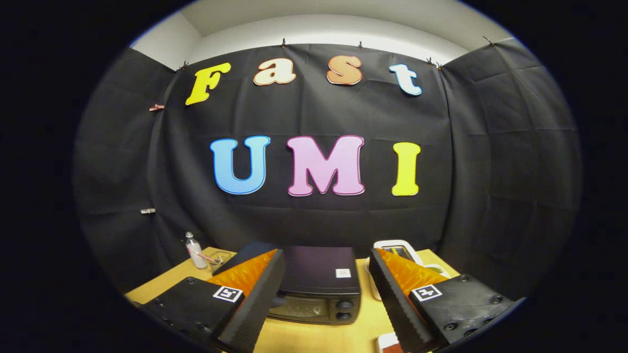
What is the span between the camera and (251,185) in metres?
0.834

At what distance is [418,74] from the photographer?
809 mm

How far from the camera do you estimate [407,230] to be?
2.609 feet

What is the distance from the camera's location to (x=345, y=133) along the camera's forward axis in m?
0.817

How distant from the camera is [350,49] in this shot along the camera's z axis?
823 mm

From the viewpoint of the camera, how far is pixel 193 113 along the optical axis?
85.3 cm

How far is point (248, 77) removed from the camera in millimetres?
843

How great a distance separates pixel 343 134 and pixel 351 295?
0.751 m

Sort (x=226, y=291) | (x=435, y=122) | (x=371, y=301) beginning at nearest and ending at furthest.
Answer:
(x=226, y=291) → (x=371, y=301) → (x=435, y=122)

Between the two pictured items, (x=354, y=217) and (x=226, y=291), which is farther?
(x=354, y=217)

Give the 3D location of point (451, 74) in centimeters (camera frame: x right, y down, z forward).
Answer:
(92.2, -82.7, 72.2)

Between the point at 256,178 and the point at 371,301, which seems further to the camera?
the point at 256,178

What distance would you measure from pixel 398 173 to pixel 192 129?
3.937ft

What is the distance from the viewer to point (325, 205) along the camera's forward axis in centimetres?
81.5

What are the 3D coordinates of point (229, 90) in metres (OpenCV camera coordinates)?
(-0.514, -0.583, 0.844)

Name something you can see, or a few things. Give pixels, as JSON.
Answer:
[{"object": "desk", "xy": [305, 344]}]

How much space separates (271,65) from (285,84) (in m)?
0.222

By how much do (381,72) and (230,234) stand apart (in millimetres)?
1349
